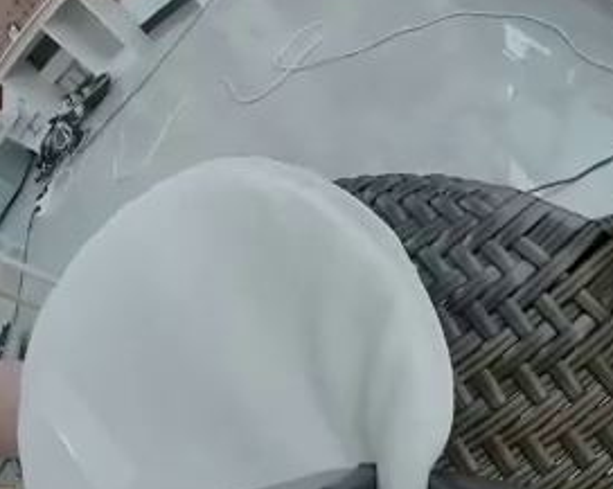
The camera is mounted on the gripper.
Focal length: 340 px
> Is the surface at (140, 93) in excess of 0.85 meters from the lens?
yes
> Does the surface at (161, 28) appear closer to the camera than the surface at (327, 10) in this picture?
no
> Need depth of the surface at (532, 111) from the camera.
about 0.58 meters
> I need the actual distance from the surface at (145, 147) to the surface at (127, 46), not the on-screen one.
about 1.37 meters
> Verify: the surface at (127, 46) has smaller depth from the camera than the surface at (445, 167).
no
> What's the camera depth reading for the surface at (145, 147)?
about 1.32 meters
